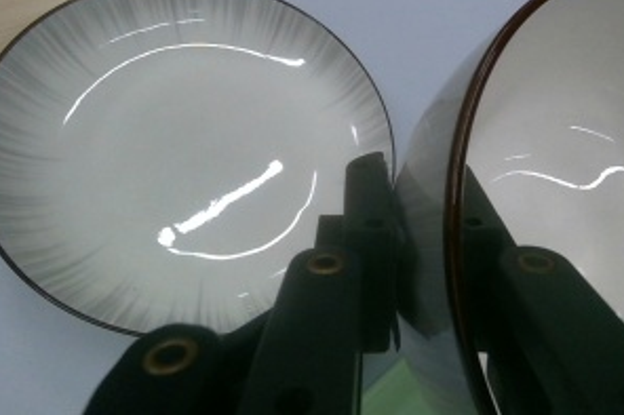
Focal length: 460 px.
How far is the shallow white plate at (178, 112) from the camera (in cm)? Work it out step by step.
True size ≈ 17.6 cm
Edges: (42, 291), (283, 4)
Apparent size = √((283 - 42)² + (291 - 4)²) = 375 px
Depth = focal length · true size / apparent size = 460 · 17.6 / 375 = 21.6 cm
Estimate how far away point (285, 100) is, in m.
0.254
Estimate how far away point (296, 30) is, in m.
0.255
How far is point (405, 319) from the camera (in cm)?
8.1
